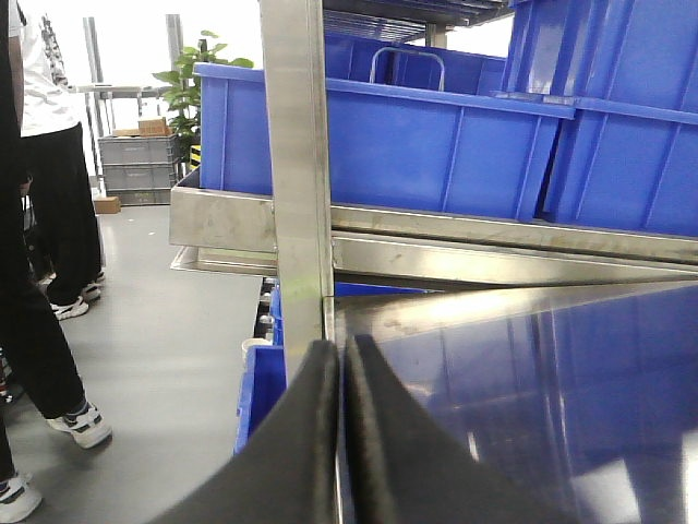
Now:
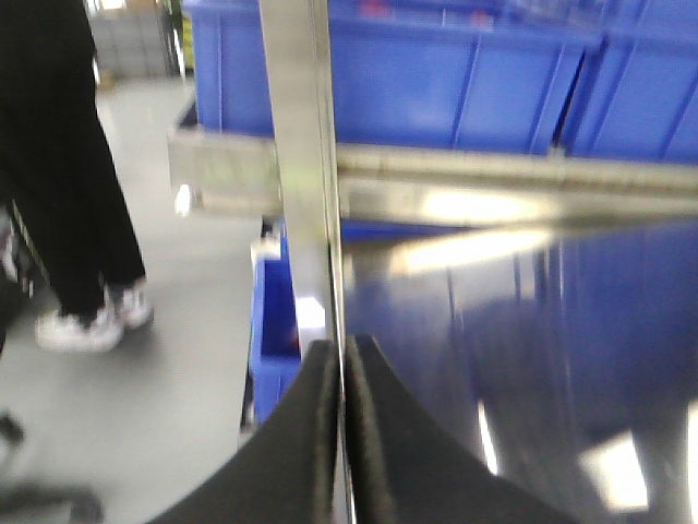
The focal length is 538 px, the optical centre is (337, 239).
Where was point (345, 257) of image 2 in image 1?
[337, 310]
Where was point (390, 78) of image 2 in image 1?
[382, 143]
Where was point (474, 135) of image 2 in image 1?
[462, 200]
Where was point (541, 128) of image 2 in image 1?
[525, 195]
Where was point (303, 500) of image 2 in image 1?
on the gripper
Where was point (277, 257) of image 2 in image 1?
[269, 345]
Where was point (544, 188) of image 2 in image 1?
[532, 249]
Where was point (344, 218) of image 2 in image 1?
[337, 274]
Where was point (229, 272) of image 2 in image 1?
[217, 379]
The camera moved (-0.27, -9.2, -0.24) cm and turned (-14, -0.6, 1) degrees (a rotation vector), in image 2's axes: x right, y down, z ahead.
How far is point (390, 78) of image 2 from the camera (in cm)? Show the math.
Match in image 1: (382, 143)
Lens distortion: small
With the camera's turn undone = (382, 143) rotated by (14, 0.6, -1) degrees = (388, -3)
Disparity in y = -3 − 78 = -81 px
Pixels from centre = -3 − 239 = -242 px
Depth = (focal length × move down − pixels from centre × move ahead) / disparity = (538 × (-9.2) − (-242) × (-0.24)) / (-81) = (-4949.6 − 58.08) / (-81) = -5007.68 / (-81) = 61.8 cm
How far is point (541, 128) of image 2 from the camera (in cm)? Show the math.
Match in image 1: (525, 195)
Lens distortion: small
With the camera's turn undone = (525, 195) rotated by (14, 0.6, -1) degrees = (539, 53)
Disparity in y = 53 − 128 = -75 px
Pixels from centre = 53 − 239 = -186 px
Depth = (focal length × move down − pixels from centre × move ahead) / disparity = (538 × (-9.2) − (-186) × (-0.24)) / (-75) = (-4949.6 − 44.64) / (-75) = -4994.24 / (-75) = 66.6 cm
